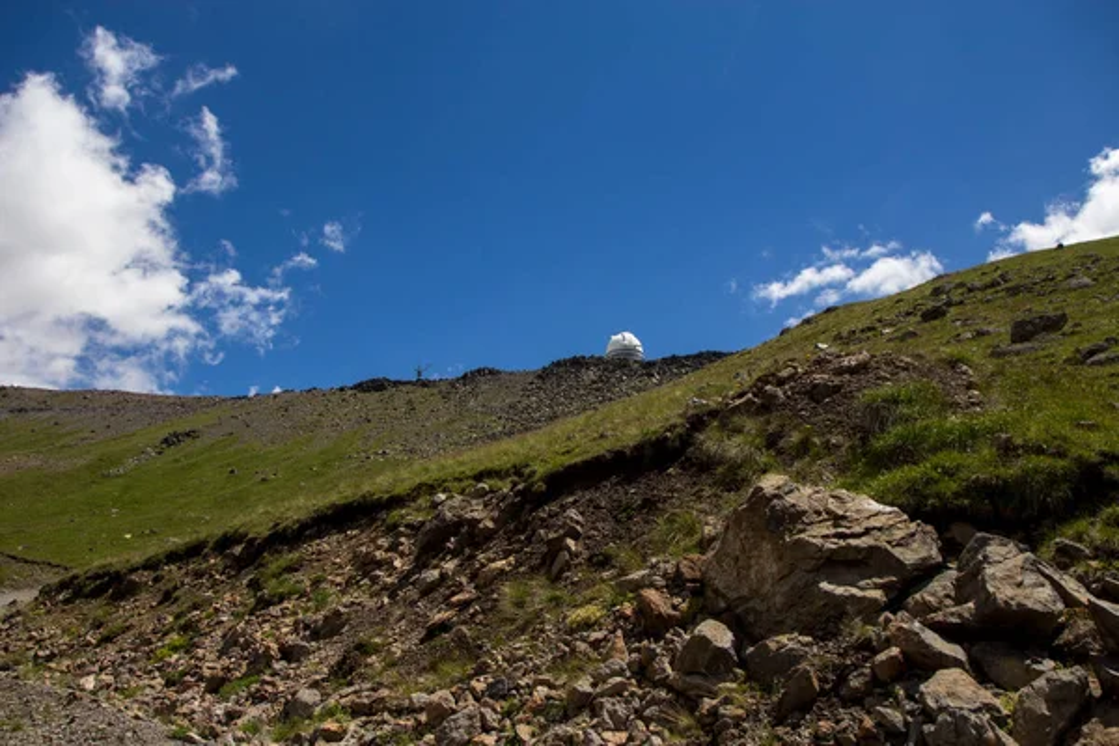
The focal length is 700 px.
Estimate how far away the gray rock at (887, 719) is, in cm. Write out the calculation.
Endpoints: (871, 713), (906, 726)
Physical size ≈ 37.7 cm
Size in the image = sqrt((906 - 871)^2 + (726 - 713)^2) = 37 px
Depth = focal length * physical size / size in the image = 700 * 37.7 / 37 = 713.2 cm
